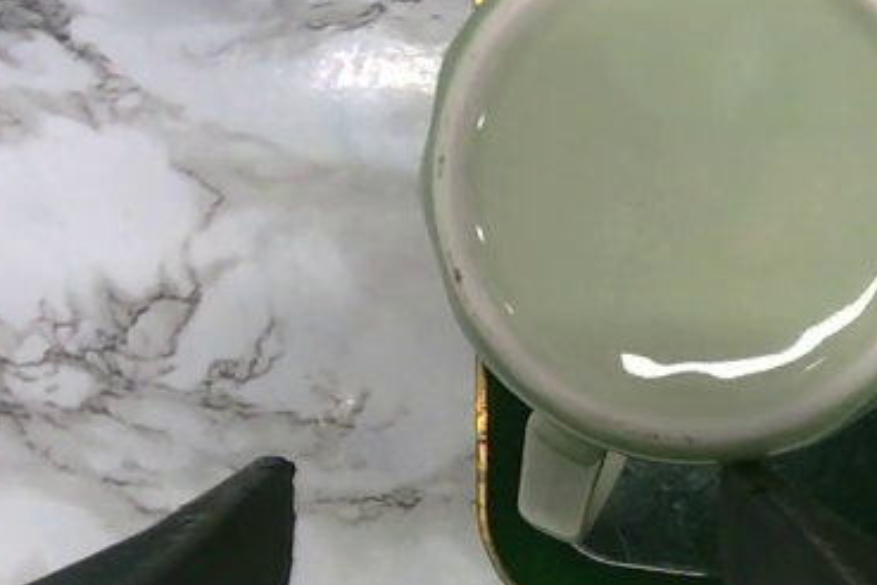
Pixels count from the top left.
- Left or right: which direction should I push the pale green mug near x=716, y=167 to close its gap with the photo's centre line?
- left
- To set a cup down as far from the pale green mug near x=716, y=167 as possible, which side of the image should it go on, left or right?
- left
